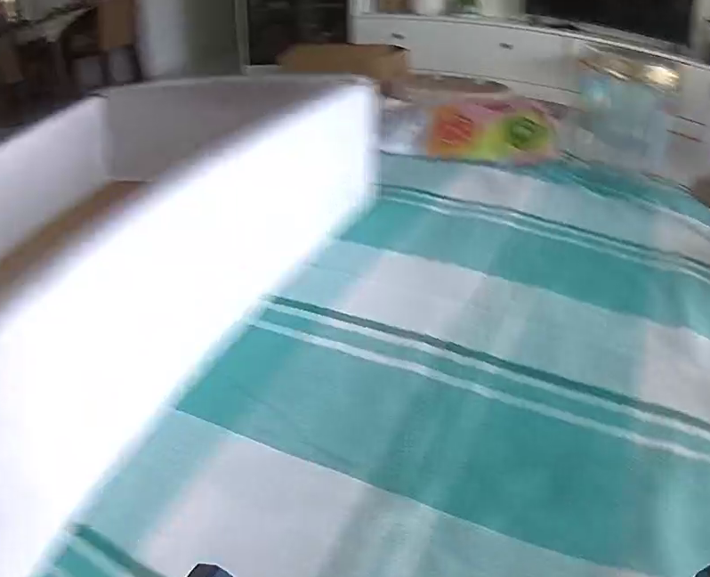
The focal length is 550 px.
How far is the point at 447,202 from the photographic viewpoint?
0.432 metres

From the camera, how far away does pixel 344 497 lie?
0.698 ft

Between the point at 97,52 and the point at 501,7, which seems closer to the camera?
the point at 501,7

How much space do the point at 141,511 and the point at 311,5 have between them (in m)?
3.300

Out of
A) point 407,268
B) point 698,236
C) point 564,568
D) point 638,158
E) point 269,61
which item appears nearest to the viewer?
point 564,568

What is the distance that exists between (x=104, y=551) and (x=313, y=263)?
22.4 centimetres

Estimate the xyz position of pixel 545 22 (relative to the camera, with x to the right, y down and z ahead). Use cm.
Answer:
(89.0, -143.2, 249.9)

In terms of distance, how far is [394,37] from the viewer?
281.0cm

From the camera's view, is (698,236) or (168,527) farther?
(698,236)

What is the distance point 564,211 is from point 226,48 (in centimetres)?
442.3

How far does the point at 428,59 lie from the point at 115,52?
8.170 ft

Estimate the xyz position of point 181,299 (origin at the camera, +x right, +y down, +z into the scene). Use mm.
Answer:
(-86, 2, 265)

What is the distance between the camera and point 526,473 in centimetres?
21.4

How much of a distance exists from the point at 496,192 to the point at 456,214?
57 millimetres

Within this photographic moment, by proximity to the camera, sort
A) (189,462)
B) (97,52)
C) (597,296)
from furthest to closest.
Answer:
(97,52) → (597,296) → (189,462)

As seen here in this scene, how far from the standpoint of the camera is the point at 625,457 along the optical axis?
0.215m

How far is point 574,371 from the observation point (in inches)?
10.42

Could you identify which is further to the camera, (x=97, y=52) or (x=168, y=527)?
(x=97, y=52)

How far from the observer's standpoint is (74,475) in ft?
0.701

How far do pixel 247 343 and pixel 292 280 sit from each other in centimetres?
6.3

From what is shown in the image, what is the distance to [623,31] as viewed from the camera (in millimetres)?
2318

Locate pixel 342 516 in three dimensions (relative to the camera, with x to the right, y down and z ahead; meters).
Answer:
(-0.007, 0.090, 0.205)

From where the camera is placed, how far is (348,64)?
2673 millimetres
